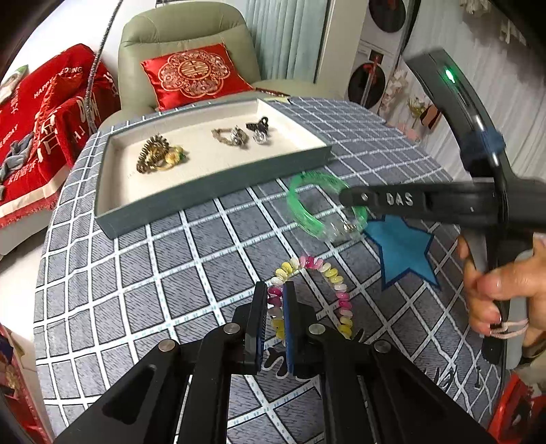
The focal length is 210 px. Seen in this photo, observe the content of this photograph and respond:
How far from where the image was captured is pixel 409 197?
9.2 cm

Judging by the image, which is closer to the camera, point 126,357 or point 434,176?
point 126,357

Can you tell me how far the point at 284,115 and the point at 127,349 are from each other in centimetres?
37.1

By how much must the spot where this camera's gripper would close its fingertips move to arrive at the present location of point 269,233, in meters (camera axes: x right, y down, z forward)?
(-0.005, -0.035, 0.067)

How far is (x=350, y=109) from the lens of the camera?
49.4cm

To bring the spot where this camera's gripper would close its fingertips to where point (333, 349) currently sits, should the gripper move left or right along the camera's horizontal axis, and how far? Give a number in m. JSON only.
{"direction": "right", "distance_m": 0.020}

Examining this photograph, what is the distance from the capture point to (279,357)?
132mm

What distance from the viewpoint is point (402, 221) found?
0.234 metres

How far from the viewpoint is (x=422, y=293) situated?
174 mm

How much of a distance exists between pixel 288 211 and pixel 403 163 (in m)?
0.284

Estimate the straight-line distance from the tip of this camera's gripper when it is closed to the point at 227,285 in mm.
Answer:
49

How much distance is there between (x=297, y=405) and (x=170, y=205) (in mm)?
204

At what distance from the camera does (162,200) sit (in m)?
0.177

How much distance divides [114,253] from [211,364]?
0.176m

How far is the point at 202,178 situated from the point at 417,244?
9.85 inches

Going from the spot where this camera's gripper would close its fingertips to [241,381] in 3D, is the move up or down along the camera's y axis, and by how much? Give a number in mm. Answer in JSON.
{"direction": "down", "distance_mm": 67}

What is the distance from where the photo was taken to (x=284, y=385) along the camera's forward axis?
0.392ft

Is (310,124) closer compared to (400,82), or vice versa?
(310,124)

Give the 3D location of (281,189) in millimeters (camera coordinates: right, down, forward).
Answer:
(6, -51, 238)

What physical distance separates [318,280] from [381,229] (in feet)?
0.349

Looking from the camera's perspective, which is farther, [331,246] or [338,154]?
[338,154]

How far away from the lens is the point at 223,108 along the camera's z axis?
13.01 inches

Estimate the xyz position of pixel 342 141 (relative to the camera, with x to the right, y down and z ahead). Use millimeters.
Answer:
(120, -167, 342)

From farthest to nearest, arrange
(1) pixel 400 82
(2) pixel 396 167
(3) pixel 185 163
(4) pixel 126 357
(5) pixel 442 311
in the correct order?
(1) pixel 400 82, (2) pixel 396 167, (3) pixel 185 163, (5) pixel 442 311, (4) pixel 126 357

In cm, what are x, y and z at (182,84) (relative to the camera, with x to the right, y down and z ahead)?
(-36.6, -58.8, 61.7)

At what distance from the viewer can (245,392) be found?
11.3cm

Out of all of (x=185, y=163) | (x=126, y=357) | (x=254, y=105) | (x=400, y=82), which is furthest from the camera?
(x=400, y=82)
